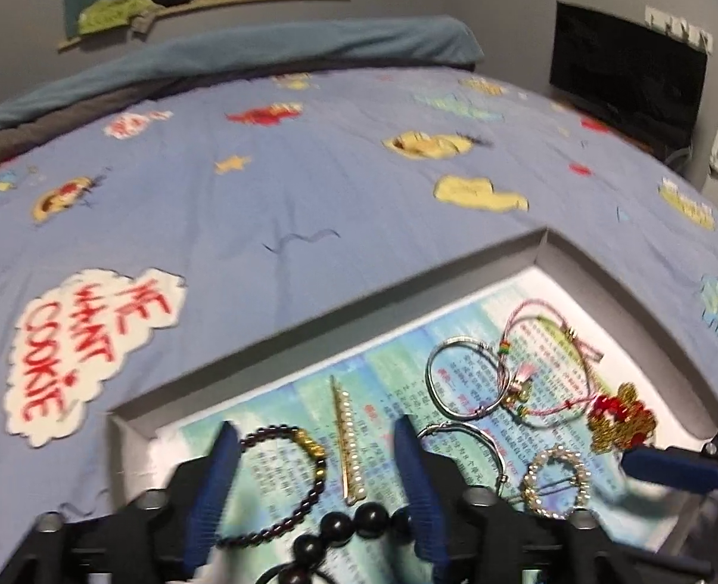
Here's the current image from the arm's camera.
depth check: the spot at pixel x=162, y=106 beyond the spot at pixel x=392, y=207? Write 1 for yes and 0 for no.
1
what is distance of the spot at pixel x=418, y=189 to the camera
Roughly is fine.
0.34 meters
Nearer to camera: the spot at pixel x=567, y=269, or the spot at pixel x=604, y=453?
The spot at pixel x=604, y=453
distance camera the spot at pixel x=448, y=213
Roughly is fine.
0.31 meters
